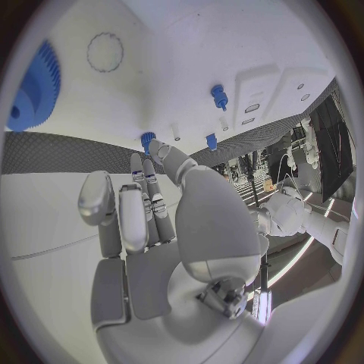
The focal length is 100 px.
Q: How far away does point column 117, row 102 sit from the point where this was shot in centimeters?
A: about 7.4 cm
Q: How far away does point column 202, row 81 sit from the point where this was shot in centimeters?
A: about 8.0 cm
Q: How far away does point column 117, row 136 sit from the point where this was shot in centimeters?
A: about 12.3 cm
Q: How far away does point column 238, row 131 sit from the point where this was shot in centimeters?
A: about 19.9 cm
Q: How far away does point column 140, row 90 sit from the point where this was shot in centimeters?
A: about 7.3 cm
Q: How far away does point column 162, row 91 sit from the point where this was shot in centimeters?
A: about 8.3 cm
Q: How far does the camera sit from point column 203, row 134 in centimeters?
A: about 19.3 cm
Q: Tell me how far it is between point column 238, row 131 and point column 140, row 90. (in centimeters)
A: about 21.3 cm
